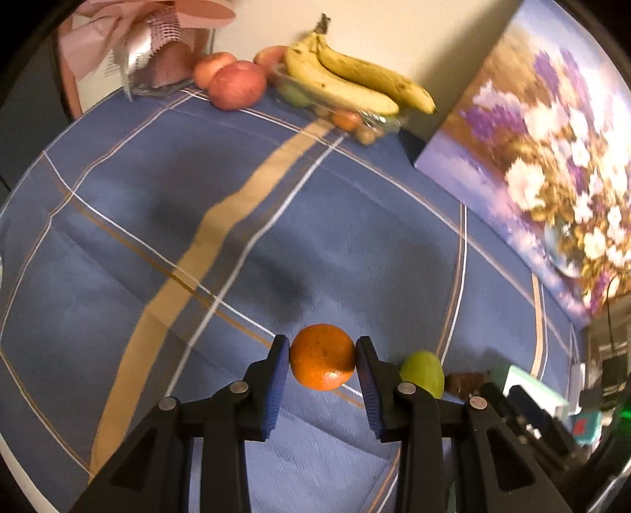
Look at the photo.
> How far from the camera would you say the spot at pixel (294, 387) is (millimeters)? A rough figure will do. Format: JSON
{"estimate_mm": 159}
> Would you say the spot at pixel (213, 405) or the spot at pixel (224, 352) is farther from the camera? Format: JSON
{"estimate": "spot at pixel (224, 352)"}
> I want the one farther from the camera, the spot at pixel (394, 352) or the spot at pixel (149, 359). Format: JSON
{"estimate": "spot at pixel (394, 352)"}
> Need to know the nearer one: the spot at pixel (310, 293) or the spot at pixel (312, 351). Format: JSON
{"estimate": "spot at pixel (312, 351)"}
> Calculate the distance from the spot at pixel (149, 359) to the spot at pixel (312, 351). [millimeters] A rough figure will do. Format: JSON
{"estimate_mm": 123}
